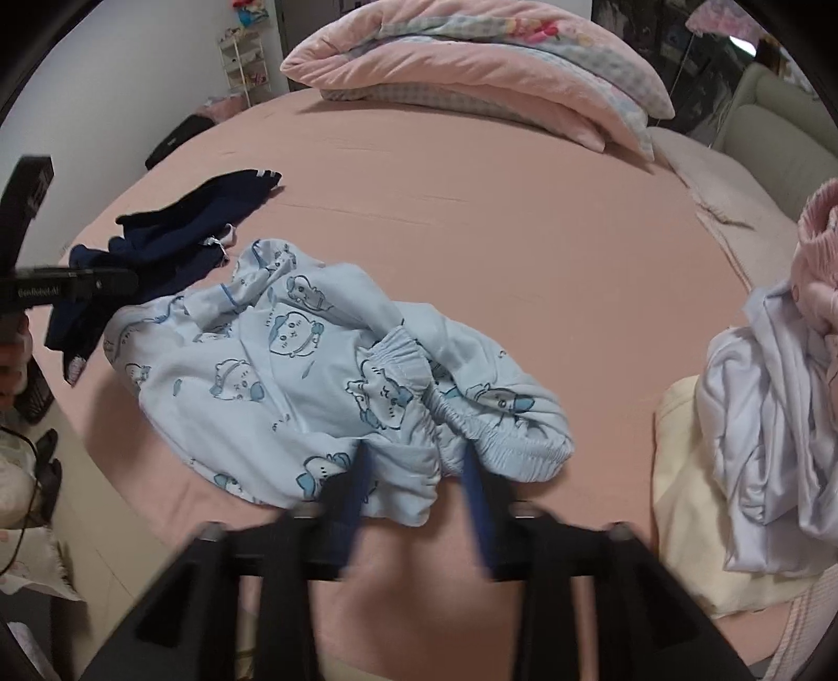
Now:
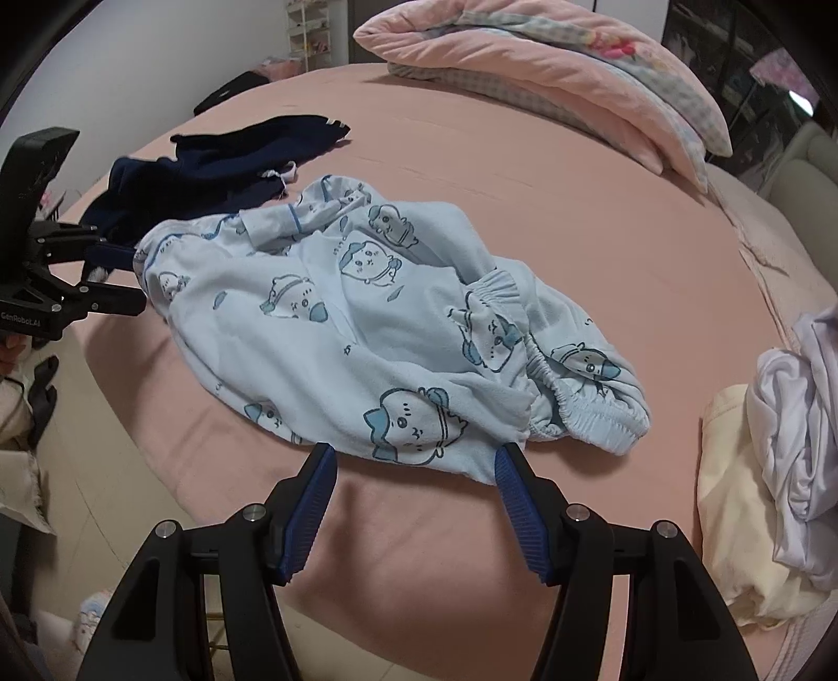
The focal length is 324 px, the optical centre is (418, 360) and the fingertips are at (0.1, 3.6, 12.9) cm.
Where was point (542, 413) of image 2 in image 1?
[459, 454]
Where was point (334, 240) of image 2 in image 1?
[265, 313]
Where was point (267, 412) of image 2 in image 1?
[231, 479]
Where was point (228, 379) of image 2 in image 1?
[196, 456]
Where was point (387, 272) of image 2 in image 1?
[310, 339]
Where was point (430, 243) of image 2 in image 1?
[342, 307]
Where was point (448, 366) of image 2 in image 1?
[355, 430]
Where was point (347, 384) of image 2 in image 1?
[280, 455]
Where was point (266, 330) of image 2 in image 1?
[216, 415]
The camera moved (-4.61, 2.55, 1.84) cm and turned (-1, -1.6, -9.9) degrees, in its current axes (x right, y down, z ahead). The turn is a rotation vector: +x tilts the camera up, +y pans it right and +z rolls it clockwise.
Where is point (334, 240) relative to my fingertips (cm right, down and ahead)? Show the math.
Match in image 1: (265, 313)
Lens distortion: too large to triangulate
Depth by eye ≈ 19.9 cm
Right of the camera ≈ -5.5 cm
Down from the camera ≈ -7.9 cm
From the fingertips = (right, down, depth) - fingertips = (-5.5, -7.9, 19.9) - (0.1, 3.6, 12.9) = (-5.6, -11.5, 7.0) cm
Would the fingertips close on that exact spot? no
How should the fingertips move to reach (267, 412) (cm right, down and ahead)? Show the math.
Match in image 1: (231, 479)
Lens distortion: too large to triangulate
Depth by eye ≈ 15.8 cm
Right of the camera ≈ -8.1 cm
Down from the camera ≈ 2.8 cm
From the fingertips = (right, down, depth) - fingertips = (-8.1, 2.8, 15.8) - (0.1, 3.6, 12.9) = (-8.2, -0.8, 2.9) cm
Would the fingertips close on that exact spot? no
